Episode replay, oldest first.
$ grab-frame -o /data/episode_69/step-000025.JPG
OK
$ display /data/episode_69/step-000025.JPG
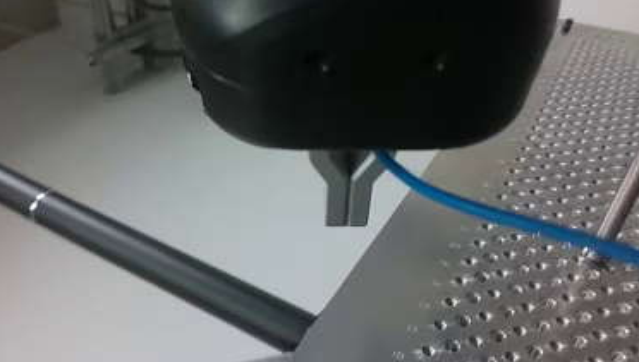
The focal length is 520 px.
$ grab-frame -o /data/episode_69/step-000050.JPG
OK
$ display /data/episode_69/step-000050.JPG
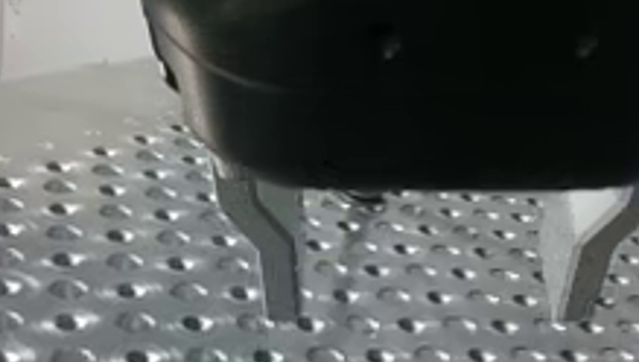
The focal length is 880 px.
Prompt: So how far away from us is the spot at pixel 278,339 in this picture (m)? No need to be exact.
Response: 0.2 meters

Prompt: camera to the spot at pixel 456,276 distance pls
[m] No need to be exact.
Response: 0.3 meters

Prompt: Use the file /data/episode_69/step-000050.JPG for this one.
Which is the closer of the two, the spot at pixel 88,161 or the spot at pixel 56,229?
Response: the spot at pixel 56,229

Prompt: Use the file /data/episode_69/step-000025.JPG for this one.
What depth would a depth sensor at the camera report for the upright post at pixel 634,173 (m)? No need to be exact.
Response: 0.3 meters

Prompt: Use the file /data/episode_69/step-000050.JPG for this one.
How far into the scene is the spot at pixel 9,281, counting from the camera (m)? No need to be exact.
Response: 0.2 meters

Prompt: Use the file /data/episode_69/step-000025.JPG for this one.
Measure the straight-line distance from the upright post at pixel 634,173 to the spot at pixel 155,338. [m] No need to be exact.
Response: 1.0 meters

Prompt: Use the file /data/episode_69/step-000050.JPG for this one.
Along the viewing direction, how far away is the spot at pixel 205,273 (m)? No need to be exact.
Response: 0.2 meters

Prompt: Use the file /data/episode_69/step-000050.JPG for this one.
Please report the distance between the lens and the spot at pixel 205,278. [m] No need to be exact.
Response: 0.2 meters

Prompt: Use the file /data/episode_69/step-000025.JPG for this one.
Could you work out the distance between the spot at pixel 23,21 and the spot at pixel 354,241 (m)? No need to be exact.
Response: 1.9 meters

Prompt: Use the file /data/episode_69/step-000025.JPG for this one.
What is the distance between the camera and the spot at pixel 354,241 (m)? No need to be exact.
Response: 1.3 meters

